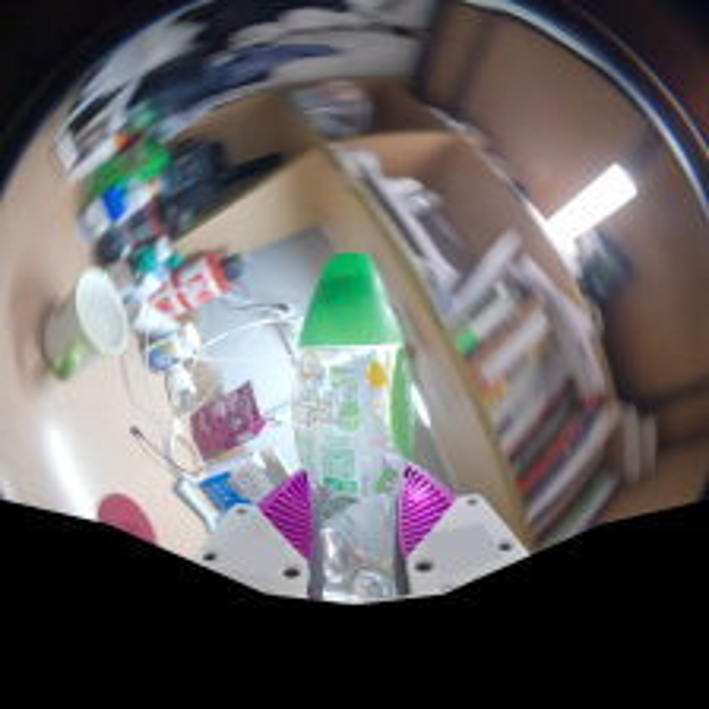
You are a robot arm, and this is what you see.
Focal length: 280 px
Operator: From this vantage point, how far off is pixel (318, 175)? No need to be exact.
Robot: The distance from the camera to pixel (318, 175) is 0.48 metres.
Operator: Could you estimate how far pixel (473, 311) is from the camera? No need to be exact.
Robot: Relative to the camera, pixel (473, 311) sits at a depth of 0.44 metres.
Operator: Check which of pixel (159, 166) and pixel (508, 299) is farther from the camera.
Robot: Between pixel (159, 166) and pixel (508, 299), the one lying at greater depth is pixel (508, 299).
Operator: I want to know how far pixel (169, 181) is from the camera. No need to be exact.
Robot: The z-distance from the camera to pixel (169, 181) is 0.43 metres.
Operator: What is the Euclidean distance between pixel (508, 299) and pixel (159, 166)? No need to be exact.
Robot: The distance of pixel (508, 299) from pixel (159, 166) is about 0.66 metres.
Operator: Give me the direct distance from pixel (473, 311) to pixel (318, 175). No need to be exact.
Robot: As the crow flies, pixel (473, 311) to pixel (318, 175) is 0.40 metres.
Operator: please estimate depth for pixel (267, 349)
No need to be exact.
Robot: From the viewpoint of this photo, pixel (267, 349) is 0.70 metres away.
